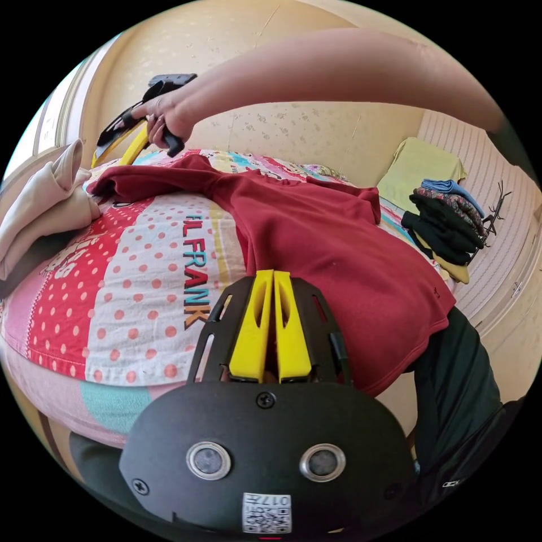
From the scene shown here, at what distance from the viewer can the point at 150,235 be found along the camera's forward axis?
155 mm

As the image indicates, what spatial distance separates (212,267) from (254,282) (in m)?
0.061

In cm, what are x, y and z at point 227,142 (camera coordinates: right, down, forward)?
(-43.1, -126.2, 113.5)

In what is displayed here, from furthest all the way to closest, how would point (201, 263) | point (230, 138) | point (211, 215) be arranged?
point (230, 138) > point (211, 215) > point (201, 263)

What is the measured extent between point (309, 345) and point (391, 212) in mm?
1391

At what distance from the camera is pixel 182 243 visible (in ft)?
0.520

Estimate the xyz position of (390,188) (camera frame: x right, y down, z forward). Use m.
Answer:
(1.673, -1.273, 1.685)

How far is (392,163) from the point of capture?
1579mm

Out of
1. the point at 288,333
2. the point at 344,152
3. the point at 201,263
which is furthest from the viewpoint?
the point at 344,152

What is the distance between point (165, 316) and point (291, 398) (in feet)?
0.348

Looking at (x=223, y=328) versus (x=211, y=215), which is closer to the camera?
(x=223, y=328)

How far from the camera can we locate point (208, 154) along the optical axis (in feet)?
2.760

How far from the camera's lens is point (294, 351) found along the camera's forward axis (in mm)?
70

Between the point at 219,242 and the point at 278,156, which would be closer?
the point at 219,242

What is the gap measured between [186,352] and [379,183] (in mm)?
2831

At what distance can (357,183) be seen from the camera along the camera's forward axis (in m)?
1.792

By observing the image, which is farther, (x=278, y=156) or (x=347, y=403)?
(x=278, y=156)

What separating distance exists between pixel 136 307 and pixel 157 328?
0.093 ft

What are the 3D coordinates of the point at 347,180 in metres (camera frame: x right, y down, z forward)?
(0.838, -1.095, 1.485)

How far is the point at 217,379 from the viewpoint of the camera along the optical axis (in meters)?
0.057

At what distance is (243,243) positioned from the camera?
0.627ft

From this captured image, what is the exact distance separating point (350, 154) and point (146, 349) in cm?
233.3

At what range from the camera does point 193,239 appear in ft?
0.549
